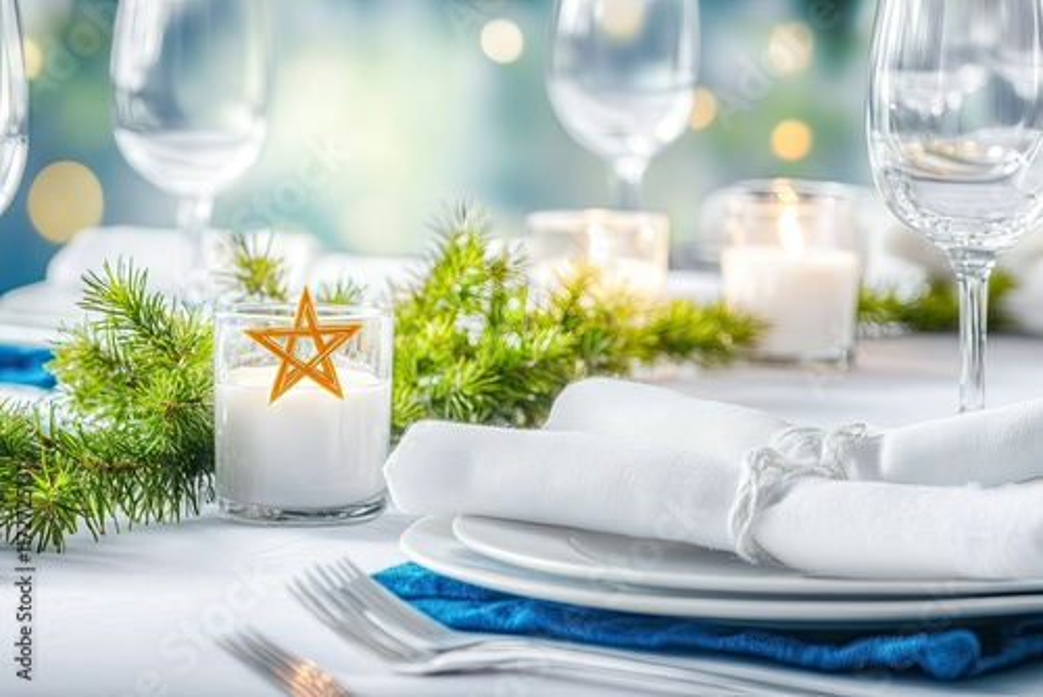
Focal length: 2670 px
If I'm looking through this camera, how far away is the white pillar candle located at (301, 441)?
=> Estimated at 39.1 inches.
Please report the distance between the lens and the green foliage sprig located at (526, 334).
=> Maybe 46.4 inches.
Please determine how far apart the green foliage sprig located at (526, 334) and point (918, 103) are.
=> I get 9.2 inches.
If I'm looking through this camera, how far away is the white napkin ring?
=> The white napkin ring sits about 34.3 inches away.
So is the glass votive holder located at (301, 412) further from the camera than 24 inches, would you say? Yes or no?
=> yes
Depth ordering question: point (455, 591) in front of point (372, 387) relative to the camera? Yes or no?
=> yes
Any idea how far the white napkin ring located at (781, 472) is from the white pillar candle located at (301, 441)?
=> My estimate is 8.1 inches.
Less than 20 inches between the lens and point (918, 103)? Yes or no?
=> no
